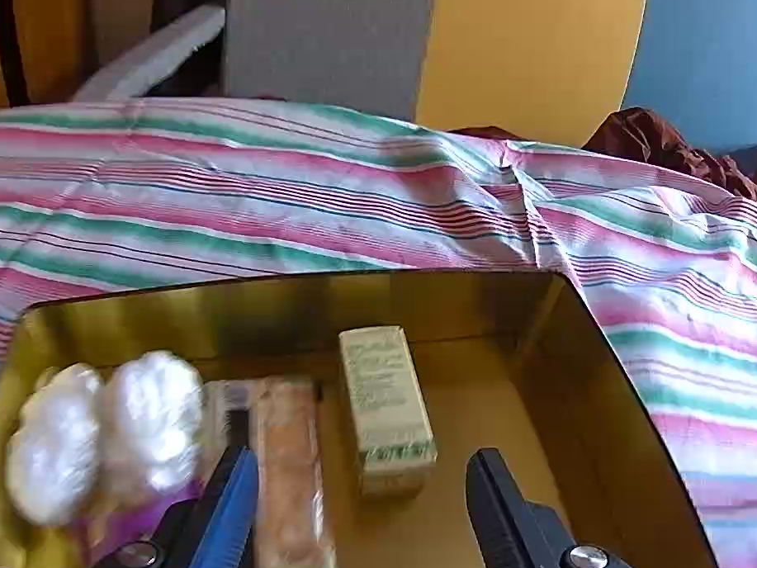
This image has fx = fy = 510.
> Which of the image's two halves, right or left, should you print if you want the part of the gold-lined box located at (529,374) in the print?
right
> Pushing the gold-lined box located at (529,374) from its left side in the image, would it travel toward the edge or the middle of the photo?
the edge
